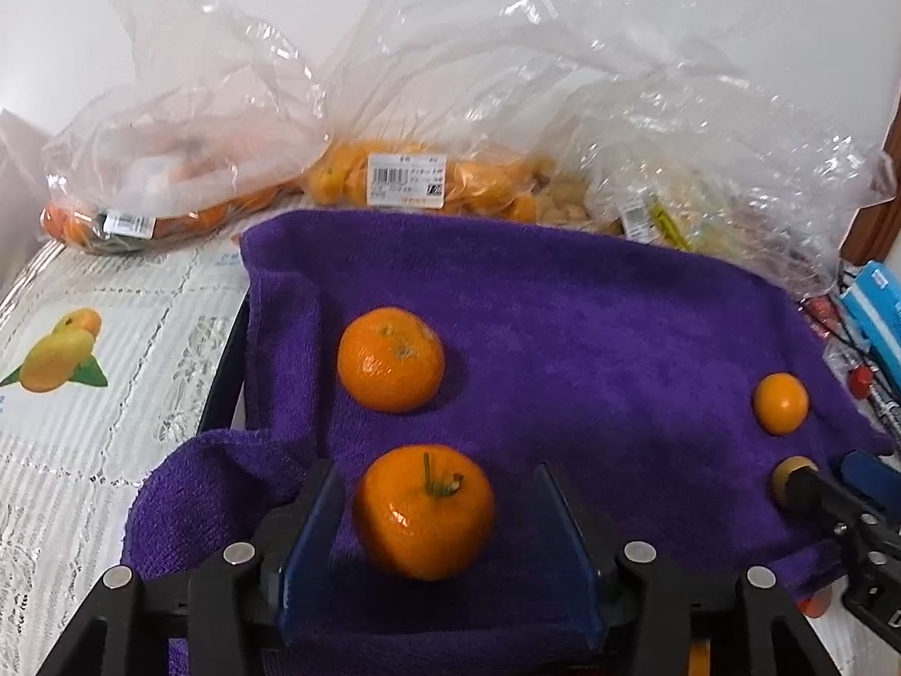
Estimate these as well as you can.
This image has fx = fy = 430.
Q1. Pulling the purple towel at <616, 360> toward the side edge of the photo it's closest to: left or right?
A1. right

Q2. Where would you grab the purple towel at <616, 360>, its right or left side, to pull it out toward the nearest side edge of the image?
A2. right

